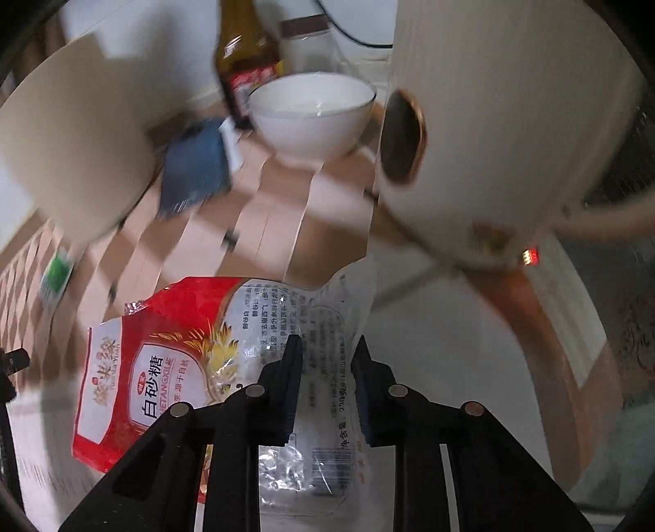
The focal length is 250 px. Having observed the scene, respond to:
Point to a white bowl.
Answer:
(313, 113)

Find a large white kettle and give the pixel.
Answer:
[512, 131]

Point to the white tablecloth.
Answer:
(442,360)

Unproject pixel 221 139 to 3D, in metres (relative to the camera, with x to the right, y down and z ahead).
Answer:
(-0.095, -0.127, 0.194)

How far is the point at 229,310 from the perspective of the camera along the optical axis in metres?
0.124

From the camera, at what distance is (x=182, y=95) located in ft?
0.678

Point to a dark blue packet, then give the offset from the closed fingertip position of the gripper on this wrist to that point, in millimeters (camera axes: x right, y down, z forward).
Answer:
[197,164], offset (-111, -134, 52)

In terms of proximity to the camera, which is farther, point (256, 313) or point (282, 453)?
point (256, 313)

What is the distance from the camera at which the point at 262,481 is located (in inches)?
3.54

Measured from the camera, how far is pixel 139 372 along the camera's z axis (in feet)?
0.365

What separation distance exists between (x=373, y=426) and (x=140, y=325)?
0.469 feet

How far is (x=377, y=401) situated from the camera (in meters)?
0.076

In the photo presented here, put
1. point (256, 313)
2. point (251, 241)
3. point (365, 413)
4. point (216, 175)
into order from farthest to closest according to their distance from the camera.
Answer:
1. point (216, 175)
2. point (251, 241)
3. point (256, 313)
4. point (365, 413)

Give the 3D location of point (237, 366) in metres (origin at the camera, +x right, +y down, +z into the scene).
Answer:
(-0.043, 0.042, 0.112)

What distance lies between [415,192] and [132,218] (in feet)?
0.732

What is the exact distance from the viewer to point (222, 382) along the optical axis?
0.110 metres

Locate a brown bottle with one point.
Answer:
[246,53]

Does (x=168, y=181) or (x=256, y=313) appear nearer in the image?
(x=256, y=313)

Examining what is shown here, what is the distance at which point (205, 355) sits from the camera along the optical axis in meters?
0.117

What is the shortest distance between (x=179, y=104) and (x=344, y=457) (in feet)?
1.201

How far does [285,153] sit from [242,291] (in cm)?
11.6

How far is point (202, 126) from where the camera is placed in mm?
208
